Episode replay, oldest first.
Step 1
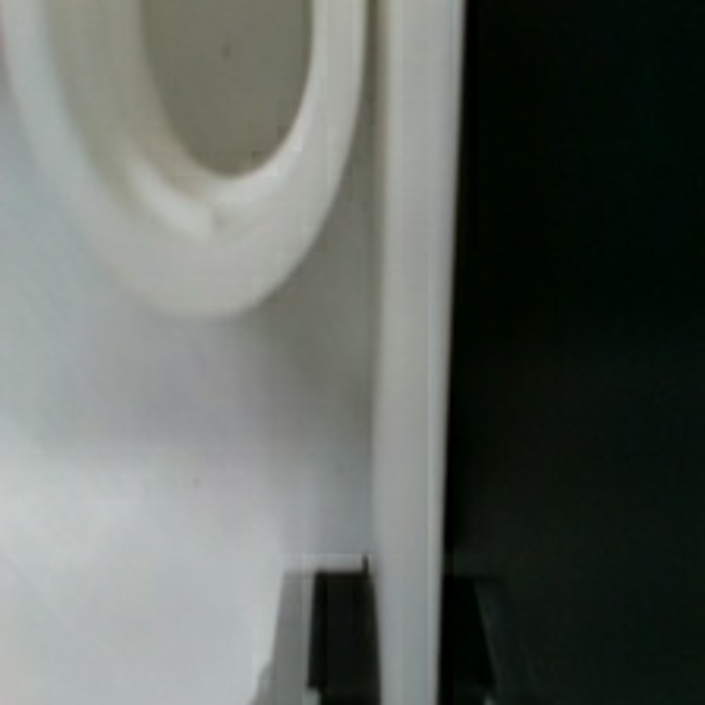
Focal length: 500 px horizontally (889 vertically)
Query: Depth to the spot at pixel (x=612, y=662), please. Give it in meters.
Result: 0.110m
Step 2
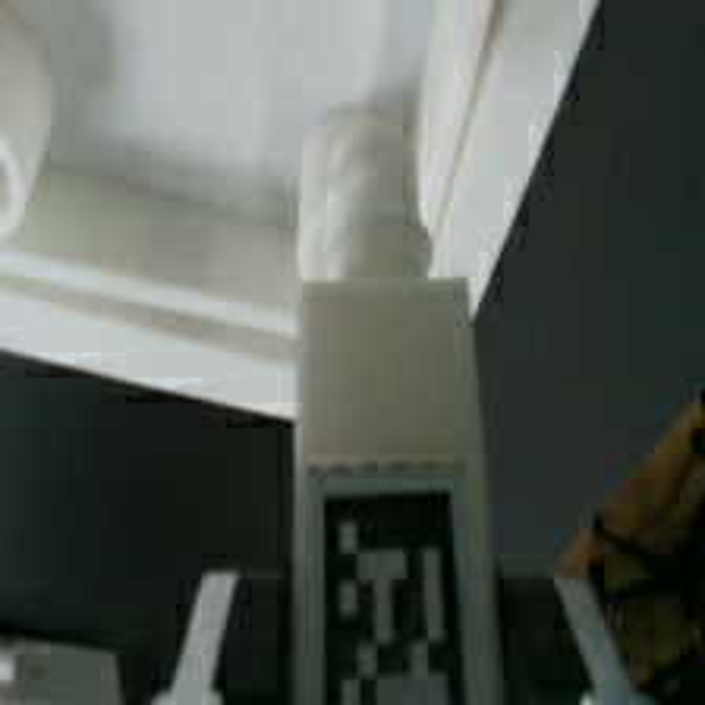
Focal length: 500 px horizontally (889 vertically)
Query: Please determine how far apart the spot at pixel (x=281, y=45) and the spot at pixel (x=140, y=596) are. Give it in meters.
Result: 0.249m
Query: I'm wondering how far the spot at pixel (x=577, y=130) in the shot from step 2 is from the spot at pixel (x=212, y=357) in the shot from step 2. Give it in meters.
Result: 0.134m
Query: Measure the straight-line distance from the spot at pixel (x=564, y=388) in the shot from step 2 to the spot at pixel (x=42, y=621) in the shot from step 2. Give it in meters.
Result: 0.335m
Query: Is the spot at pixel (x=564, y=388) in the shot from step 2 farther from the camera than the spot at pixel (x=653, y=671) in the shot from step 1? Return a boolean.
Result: true
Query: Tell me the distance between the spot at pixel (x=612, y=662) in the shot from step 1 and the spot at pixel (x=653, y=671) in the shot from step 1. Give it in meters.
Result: 0.010m
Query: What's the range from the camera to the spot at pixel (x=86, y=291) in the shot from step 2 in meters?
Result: 0.166m
